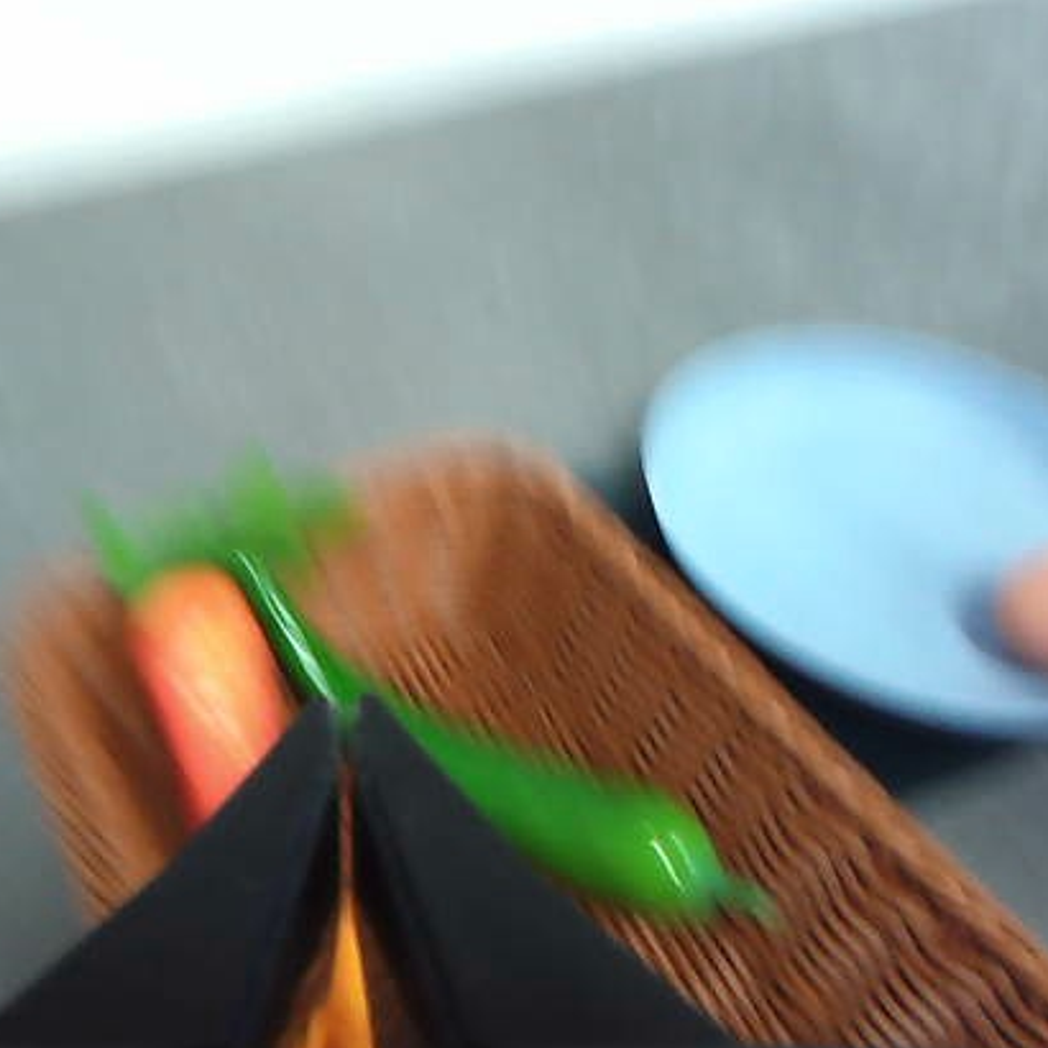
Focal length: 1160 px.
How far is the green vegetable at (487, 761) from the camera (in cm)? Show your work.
Real span ≈ 16.0 cm
Edge pixels: (267, 632), (744, 912)
Span in pixels = √((744 − 267)² + (912 − 632)²) = 553 px
Depth = focal length × real span ÷ span in pixels = 1160 × 16.0 ÷ 553 = 33.6 cm
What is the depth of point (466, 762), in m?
0.36
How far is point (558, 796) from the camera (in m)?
0.34
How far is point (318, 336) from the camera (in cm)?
63.0
